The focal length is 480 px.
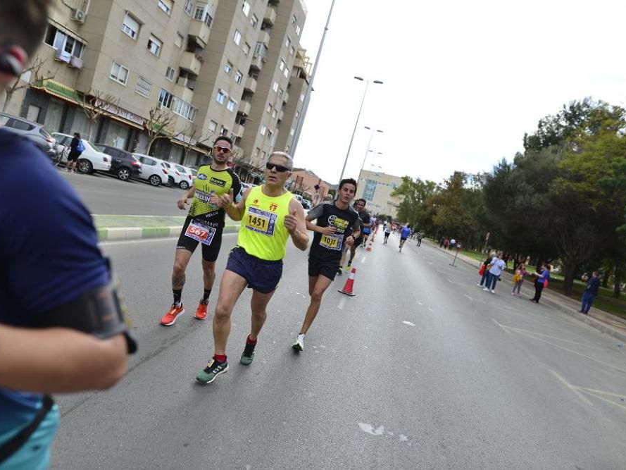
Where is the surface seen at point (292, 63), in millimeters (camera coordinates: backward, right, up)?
(-62170, -2683, 22335)

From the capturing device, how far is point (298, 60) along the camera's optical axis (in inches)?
2622

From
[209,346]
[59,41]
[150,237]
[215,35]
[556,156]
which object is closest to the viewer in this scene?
[209,346]

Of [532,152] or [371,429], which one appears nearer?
[371,429]

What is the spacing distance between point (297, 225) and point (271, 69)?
179 ft

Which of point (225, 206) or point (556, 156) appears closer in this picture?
point (225, 206)

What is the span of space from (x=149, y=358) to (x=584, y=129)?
30268 mm

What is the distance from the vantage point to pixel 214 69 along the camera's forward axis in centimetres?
4184

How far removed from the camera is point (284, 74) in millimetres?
59770

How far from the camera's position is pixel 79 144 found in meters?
19.8

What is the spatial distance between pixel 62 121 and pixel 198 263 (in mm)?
22561

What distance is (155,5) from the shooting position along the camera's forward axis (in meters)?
31.8

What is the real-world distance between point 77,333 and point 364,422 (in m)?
3.63

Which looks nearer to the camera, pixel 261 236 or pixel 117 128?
pixel 261 236

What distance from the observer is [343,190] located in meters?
6.07

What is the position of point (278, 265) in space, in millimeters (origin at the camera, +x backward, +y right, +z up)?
(-4344, -316, -276)

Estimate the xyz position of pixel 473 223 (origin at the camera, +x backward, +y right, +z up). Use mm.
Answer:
(-56415, 18713, 1393)

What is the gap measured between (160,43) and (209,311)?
3282 centimetres

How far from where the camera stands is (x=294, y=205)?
169 inches

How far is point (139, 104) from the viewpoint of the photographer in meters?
33.2

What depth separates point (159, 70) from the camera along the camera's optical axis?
114ft

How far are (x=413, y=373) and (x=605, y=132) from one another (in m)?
24.2

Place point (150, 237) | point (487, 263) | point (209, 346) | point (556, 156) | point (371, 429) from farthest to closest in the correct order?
1. point (556, 156)
2. point (487, 263)
3. point (150, 237)
4. point (209, 346)
5. point (371, 429)
